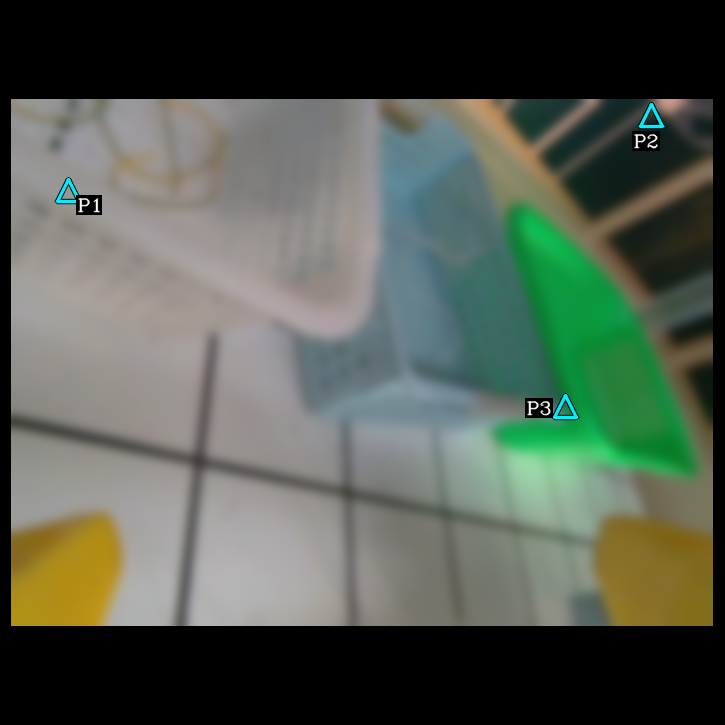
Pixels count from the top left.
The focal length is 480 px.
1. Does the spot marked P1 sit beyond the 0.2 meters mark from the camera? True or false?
False.
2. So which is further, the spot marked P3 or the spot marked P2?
I'd go with the spot marked P2.
